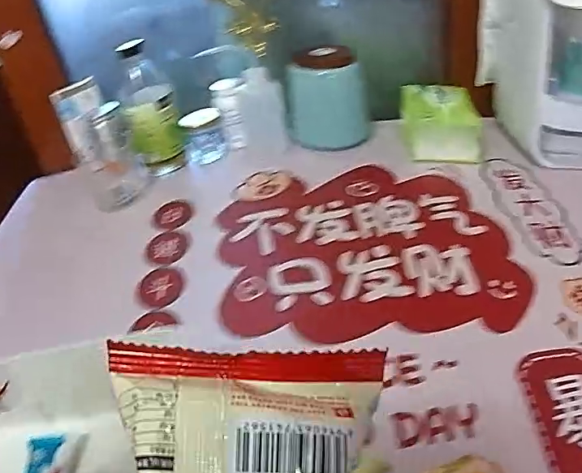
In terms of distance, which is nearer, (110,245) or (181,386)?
(181,386)

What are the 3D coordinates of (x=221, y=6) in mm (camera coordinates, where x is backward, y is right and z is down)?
(-677, -92, -347)

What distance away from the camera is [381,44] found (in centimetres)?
72.9

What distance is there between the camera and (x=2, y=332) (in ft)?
1.583

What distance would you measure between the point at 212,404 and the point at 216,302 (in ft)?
1.233

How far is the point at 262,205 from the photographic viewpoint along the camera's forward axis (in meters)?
0.601

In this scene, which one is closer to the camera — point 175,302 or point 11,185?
point 175,302

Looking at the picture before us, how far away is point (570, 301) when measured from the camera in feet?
1.432

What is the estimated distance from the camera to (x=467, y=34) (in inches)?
27.02

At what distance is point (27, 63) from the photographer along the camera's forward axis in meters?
0.660

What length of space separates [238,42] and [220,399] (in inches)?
26.97

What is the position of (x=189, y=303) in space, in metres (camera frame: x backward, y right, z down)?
(-0.481, -0.100, 0.065)

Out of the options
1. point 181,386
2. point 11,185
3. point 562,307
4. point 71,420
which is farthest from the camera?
point 11,185

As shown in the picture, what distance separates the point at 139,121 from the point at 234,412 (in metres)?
0.600

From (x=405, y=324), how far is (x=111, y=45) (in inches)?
22.91

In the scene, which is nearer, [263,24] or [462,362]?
[462,362]

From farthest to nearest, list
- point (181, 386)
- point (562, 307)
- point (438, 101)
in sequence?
point (438, 101) > point (562, 307) > point (181, 386)

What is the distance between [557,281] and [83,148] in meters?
0.657

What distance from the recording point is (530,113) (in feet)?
1.939

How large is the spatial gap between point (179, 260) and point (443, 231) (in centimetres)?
29.1

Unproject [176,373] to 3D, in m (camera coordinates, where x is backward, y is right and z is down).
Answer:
(-0.109, -0.026, 0.031)

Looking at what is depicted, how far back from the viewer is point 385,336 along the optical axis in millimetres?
423

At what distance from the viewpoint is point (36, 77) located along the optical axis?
67.7 centimetres
